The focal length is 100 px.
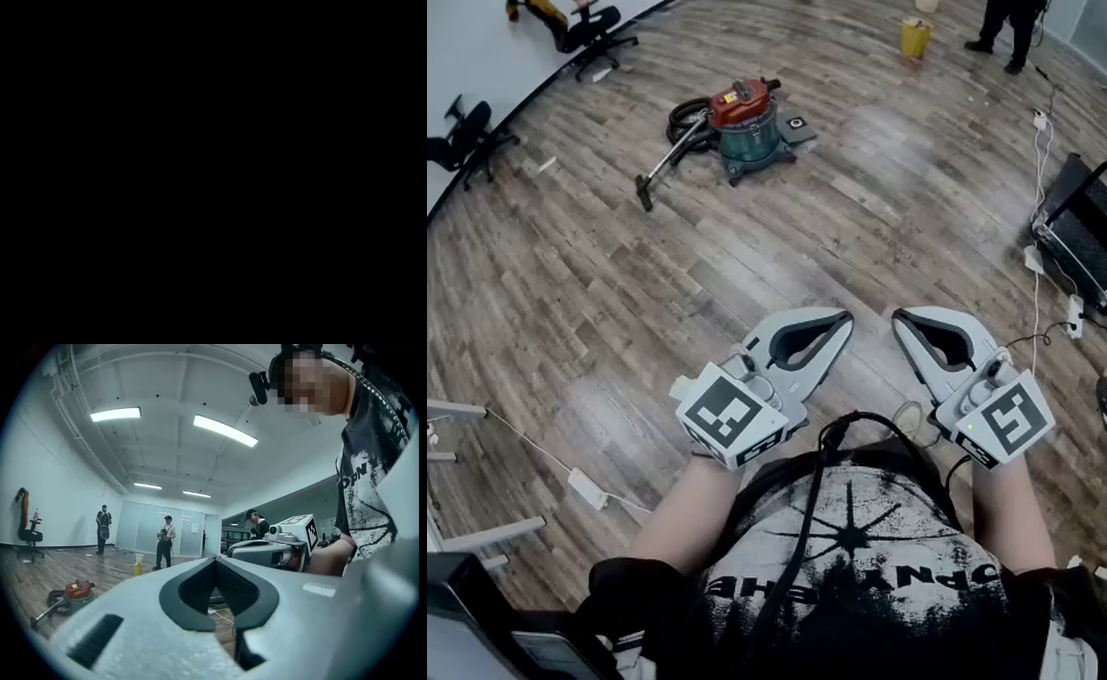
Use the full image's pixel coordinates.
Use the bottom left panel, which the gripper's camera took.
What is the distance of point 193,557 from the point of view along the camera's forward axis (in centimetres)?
462.4

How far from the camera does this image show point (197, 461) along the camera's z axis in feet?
11.975

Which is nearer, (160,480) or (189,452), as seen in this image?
(189,452)

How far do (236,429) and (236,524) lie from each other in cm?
587.1

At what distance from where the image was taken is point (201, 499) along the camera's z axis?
5628mm

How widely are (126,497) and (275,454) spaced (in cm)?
667.1

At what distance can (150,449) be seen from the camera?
2.865 meters

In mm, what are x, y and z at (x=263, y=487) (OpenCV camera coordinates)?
(1537, -670, 2778)

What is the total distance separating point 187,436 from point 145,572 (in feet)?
13.621

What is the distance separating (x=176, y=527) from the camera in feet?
16.058

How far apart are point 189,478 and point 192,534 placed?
2.881 meters

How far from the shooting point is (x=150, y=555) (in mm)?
3831

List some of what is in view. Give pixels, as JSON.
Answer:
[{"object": "vacuum cleaner", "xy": [73, 592]}]

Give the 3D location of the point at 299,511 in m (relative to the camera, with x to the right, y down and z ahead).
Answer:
(3.290, 0.060, 2.983)

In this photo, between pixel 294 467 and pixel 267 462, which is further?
pixel 267 462

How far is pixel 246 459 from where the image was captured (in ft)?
10.712

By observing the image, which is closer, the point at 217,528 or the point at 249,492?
the point at 249,492

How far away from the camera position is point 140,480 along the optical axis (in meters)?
4.575
